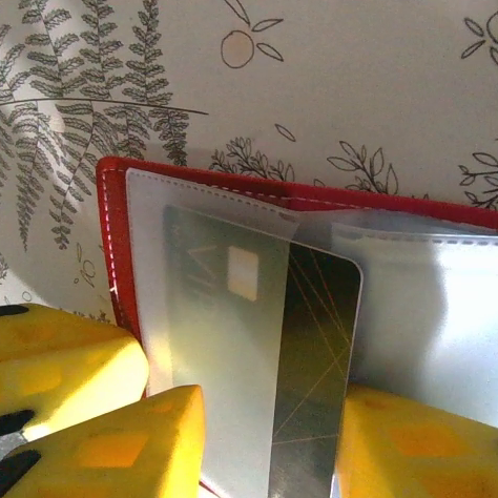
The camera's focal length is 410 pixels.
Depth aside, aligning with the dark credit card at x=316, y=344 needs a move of 0.4 inches right and 0.8 inches up.
